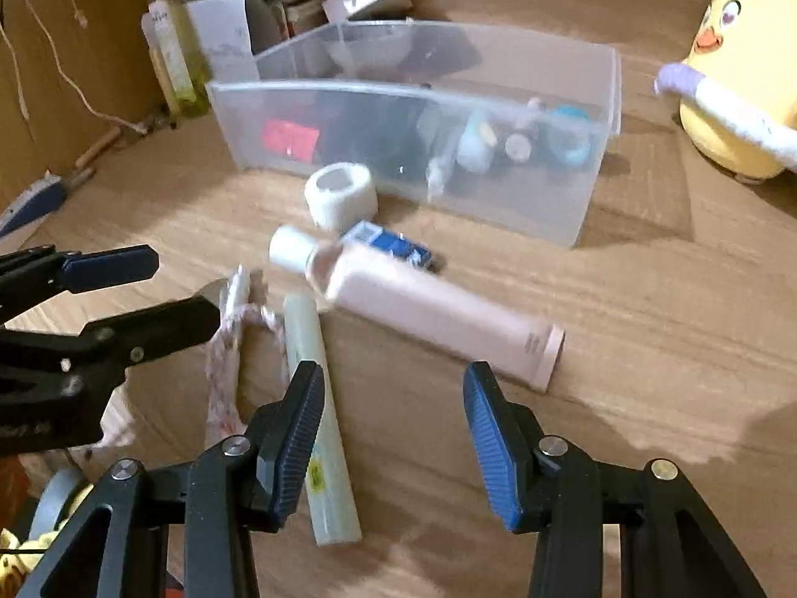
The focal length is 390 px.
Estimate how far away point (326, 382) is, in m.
0.149
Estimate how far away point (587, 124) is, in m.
0.136
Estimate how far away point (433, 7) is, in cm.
35.6
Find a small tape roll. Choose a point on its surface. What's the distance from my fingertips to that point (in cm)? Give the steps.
Where the fingertips would meet: at (393, 385), depth ≈ 12.9 cm
Small tape roll: at (340, 194), depth ≈ 19.9 cm
Ahead = object depth − fingertip depth = 19.9 − 12.9 = 7.0 cm
Right of the fingertips ≈ -2.7 cm
Down from the fingertips ≈ -8.1 cm
Distance = √(ahead² + right² + down²) = √(7.0² + (-2.7)² + (-8.1)²) = 11.0 cm
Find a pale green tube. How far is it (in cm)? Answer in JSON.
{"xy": [330, 493], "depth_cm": 11.0}
